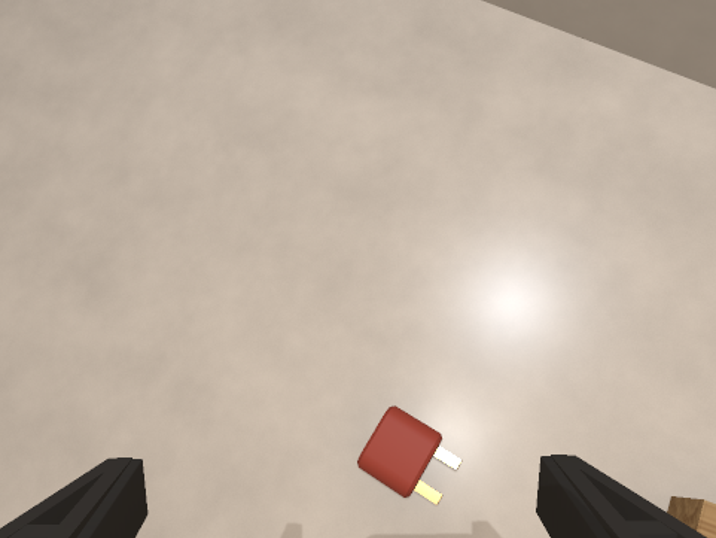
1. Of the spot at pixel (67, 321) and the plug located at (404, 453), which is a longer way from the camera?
The spot at pixel (67, 321).
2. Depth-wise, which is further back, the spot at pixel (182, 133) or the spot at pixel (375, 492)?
The spot at pixel (182, 133).
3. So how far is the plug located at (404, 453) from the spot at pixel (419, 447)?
0.9 centimeters.
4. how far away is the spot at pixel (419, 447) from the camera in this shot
30.5 centimeters.
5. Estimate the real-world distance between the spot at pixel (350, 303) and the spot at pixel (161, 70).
25.7 centimeters.
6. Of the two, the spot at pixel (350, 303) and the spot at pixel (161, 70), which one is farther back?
The spot at pixel (161, 70).
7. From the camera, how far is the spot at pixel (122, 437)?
35.4 centimeters.
